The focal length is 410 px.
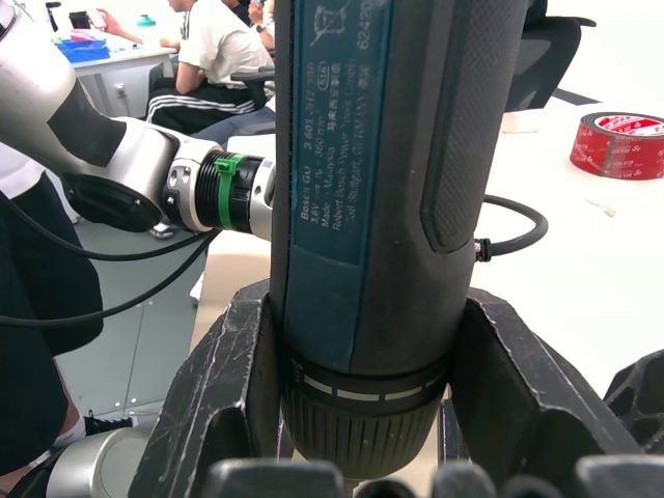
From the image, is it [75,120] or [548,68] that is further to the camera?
[548,68]

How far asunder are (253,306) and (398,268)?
3.0cm

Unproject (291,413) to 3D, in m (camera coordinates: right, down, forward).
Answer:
(-0.010, 0.037, 0.088)

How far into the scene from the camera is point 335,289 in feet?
0.21

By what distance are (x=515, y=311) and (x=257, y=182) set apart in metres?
0.21

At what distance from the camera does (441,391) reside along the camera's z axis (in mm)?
83

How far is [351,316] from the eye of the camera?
0.214 ft

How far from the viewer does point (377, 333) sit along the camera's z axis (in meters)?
0.07

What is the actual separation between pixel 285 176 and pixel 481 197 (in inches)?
1.22

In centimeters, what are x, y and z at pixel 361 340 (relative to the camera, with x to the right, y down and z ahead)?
(0.4, 1.6, 6.7)

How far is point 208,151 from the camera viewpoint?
0.28m

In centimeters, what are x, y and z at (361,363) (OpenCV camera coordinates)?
(0.4, 2.0, 6.9)

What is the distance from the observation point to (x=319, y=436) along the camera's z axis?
83 mm

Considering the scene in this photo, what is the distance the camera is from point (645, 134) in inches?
18.18

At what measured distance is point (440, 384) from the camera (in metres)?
0.08

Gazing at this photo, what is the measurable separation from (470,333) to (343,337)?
2.5 centimetres

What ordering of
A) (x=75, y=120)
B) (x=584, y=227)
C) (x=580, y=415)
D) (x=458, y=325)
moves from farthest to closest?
(x=584, y=227) > (x=75, y=120) > (x=458, y=325) > (x=580, y=415)

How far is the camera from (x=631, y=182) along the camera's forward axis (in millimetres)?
464

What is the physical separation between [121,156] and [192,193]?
5.0cm

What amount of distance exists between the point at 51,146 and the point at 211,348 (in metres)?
0.24

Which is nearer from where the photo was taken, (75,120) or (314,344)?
(314,344)

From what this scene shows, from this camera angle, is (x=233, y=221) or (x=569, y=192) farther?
(x=569, y=192)

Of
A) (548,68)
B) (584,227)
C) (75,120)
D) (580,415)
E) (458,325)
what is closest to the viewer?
(580,415)
